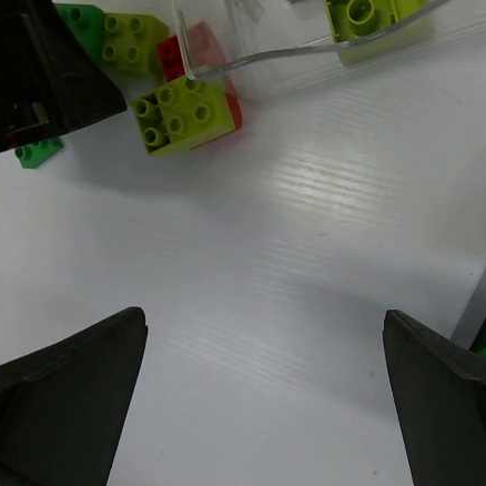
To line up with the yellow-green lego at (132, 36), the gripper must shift left.
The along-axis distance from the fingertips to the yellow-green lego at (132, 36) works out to 180mm.
